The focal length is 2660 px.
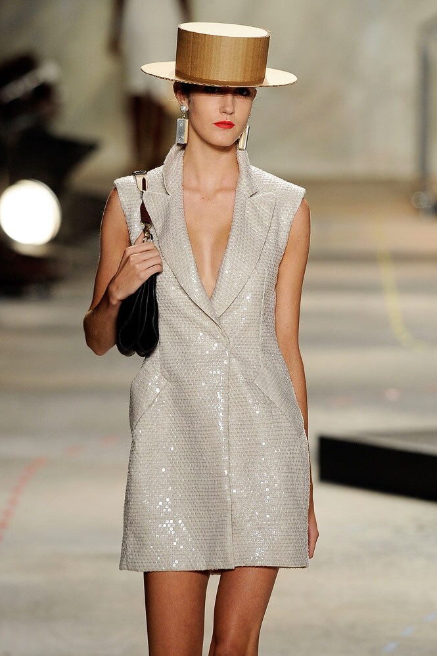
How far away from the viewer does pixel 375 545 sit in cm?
1105

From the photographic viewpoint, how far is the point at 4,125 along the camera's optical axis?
31.5 metres

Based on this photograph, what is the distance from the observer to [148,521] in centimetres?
554

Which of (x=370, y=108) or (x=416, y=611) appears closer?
(x=416, y=611)

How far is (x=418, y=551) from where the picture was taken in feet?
35.5

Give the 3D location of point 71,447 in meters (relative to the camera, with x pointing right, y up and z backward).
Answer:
(-0.85, -0.69, -15.37)

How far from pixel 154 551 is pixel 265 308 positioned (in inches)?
23.2

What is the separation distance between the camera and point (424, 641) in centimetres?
869

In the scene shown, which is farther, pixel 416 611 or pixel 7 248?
pixel 7 248

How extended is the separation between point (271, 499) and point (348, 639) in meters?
3.18

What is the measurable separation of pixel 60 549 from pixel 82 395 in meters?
7.69

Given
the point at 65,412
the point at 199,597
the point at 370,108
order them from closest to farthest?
the point at 199,597
the point at 65,412
the point at 370,108

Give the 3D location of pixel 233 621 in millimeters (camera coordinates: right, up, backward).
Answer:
(31, -606, -5483)

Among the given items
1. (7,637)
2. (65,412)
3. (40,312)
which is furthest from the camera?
(40,312)

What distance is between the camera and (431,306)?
29.2 meters

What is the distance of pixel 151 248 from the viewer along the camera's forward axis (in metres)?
5.55

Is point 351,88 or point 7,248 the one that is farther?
point 351,88

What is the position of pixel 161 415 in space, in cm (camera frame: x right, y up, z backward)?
(-12, -19, -561)

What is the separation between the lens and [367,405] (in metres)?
17.6

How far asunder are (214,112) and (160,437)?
699 mm

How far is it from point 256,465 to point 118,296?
46 cm

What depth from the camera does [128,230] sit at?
584cm

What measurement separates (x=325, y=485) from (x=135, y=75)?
31678mm
